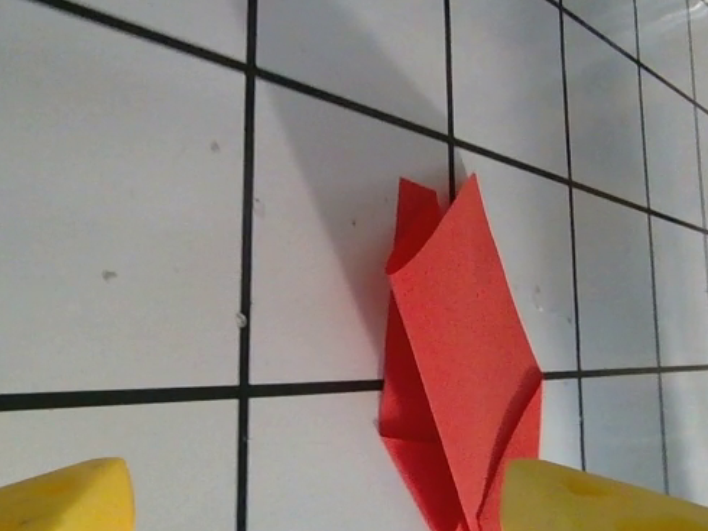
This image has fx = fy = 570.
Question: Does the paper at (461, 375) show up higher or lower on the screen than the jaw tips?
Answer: In the image, the paper at (461, 375) appears higher than the jaw tips.

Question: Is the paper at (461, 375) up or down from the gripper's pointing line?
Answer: Move down.

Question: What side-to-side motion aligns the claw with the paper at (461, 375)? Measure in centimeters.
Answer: 5.8 centimeters to the right, roughly.

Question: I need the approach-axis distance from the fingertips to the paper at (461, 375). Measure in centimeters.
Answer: Around 11.4 centimeters forward.

